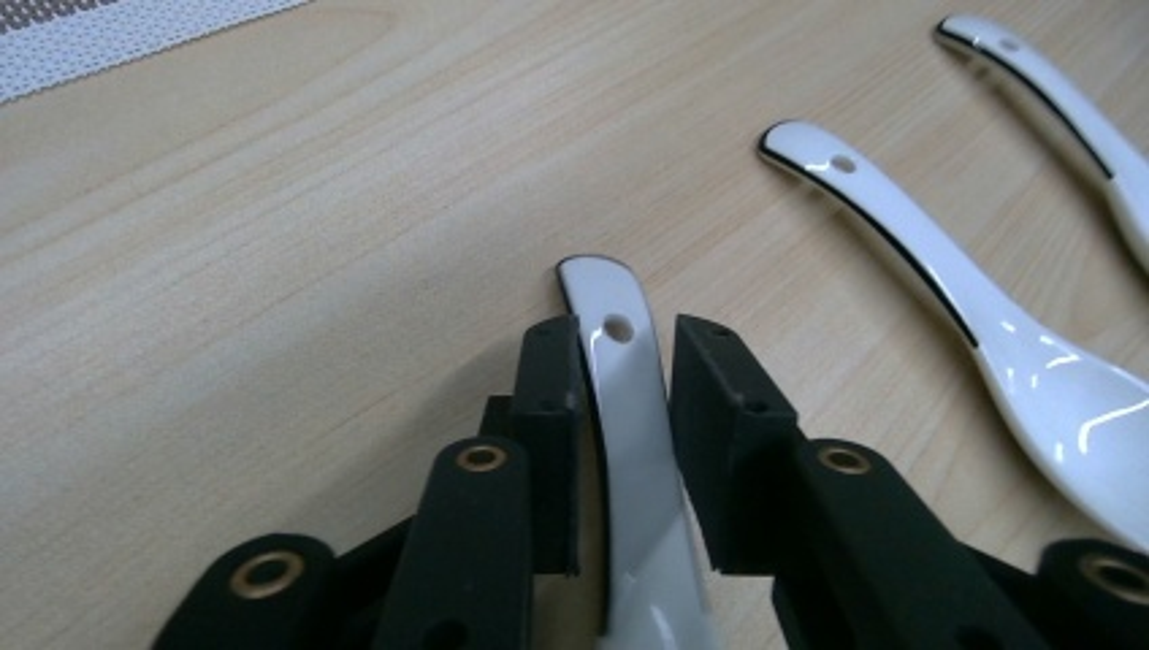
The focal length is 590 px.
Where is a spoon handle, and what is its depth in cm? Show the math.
Position in the image: (800, 147)
Opposite edges: (780, 125), (999, 323)
Size in pixels = √((999 - 780)² + (323 - 125)²) = 295 px
Actual size ≈ 6.8 cm
Distance = focal length × actual size / size in pixels = 590 × 6.8 / 295 = 13.6 cm
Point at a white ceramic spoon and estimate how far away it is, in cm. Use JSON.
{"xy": [1071, 399], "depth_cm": 12.8}
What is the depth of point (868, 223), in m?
0.136
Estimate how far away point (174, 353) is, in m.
0.099
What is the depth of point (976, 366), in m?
0.141
